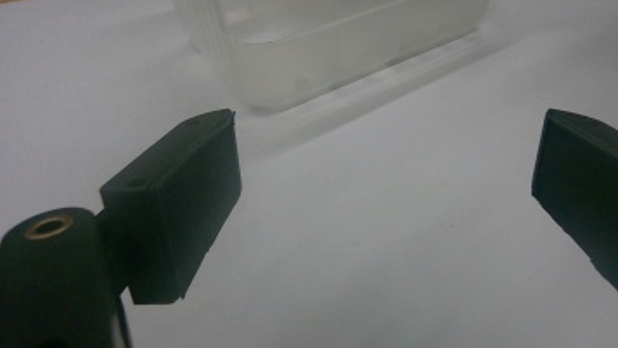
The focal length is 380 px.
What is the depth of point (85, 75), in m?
0.26
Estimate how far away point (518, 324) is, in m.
0.14
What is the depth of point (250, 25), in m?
0.33
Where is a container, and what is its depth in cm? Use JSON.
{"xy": [343, 28], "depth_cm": 22.3}
